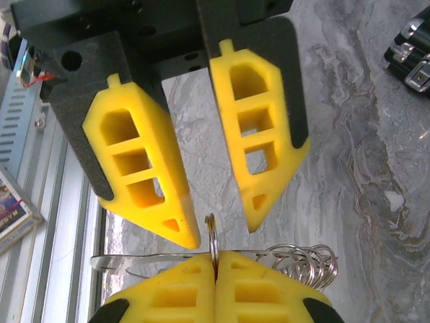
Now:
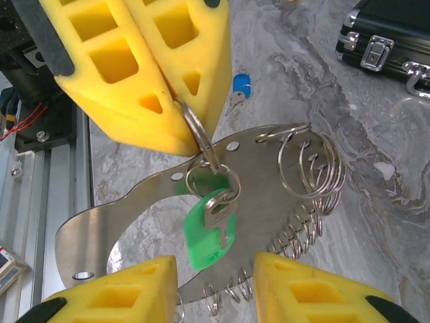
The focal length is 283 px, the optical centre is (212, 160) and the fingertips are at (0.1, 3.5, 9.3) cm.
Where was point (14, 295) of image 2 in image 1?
[28, 241]
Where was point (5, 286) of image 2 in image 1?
[22, 233]
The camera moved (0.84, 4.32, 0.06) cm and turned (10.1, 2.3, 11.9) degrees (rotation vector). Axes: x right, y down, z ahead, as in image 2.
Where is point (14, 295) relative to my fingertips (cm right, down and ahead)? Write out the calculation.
Match in image 1: (28, 241)
Lens distortion: small
Corrected for the turn = (28, 241) rotated by (-10.1, -2.3, -11.9) degrees = (24, 344)
Disparity in y = 344 - 295 = 49 px
Pixels from centre = 344 - 160 = 184 px
Depth = (focal length * move down - pixels from centre * move ahead) / disparity = (283 * 4.32 - 184 * 0.06) / 49 = (1222.56 - 11.04) / 49 = 1211.52 / 49 = 24.7 cm
Right of the camera ~ -17.6 cm
Down from the camera ~ 11.9 cm
Offset = (right, down, depth) - fingertips = (-17.6, 11.9, 24.7) - (0.1, 3.5, 9.3) = (-17.7, 8.4, 15.4) cm
Between the fingers? no
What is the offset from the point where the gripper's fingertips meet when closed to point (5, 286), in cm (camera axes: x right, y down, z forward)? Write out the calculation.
Match in image 1: (22, 233)
Lens distortion: small
Corrected for the turn = (22, 233) rotated by (-10.1, -2.3, -11.9) degrees = (16, 336)
Disparity in y = 336 - 286 = 50 px
Pixels from centre = 336 - 160 = 176 px
Depth = (focal length * move down - pixels from centre * move ahead) / disparity = (283 * 4.32 - 176 * 0.06) / 50 = (1222.56 - 10.56) / 50 = 1212 / 50 = 24.2 cm
Right of the camera ~ -18.0 cm
Down from the camera ~ 10.9 cm
Offset = (right, down, depth) - fingertips = (-18.0, 10.9, 24.2) - (0.1, 3.5, 9.3) = (-18.1, 7.4, 14.9) cm
Between the fingers? no
